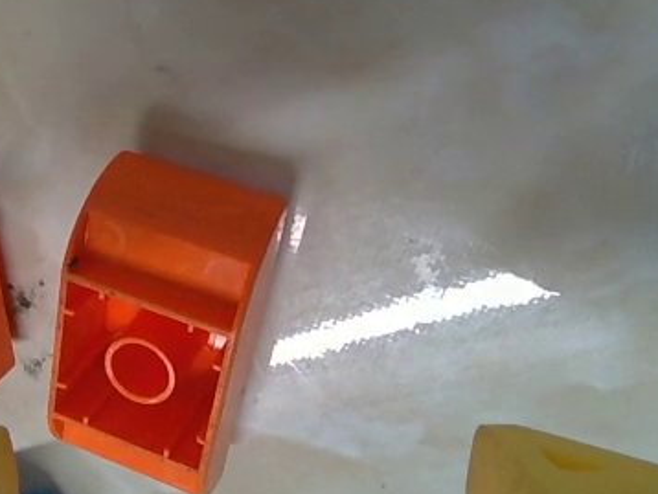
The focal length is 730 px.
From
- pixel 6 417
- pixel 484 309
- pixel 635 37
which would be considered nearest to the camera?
pixel 635 37

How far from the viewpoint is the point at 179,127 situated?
126 mm

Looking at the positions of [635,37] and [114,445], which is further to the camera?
[114,445]

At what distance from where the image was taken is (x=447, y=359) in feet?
0.443

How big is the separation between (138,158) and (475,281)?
0.062m

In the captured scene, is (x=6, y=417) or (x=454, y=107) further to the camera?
(x=6, y=417)

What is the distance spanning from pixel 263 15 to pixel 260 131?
20 millimetres

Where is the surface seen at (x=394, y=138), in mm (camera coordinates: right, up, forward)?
(11, 18, 120)

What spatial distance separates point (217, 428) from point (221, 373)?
0.039ft

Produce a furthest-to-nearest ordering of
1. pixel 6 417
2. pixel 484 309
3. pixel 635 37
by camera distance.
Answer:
pixel 6 417 > pixel 484 309 > pixel 635 37

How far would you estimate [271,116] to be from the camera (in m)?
0.122

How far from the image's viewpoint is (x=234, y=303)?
4.57 inches

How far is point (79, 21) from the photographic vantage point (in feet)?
0.399

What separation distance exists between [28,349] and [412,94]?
0.331ft

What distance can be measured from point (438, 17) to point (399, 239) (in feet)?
0.124

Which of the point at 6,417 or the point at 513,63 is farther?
the point at 6,417

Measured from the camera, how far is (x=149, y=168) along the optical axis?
0.406ft

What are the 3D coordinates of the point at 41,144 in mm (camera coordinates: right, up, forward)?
(-56, 20, 134)

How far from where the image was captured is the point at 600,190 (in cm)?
11.7

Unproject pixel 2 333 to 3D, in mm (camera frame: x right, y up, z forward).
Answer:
(-68, -18, 147)

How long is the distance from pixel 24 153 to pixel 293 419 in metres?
0.075

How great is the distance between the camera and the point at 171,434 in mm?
128

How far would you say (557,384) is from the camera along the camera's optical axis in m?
0.133
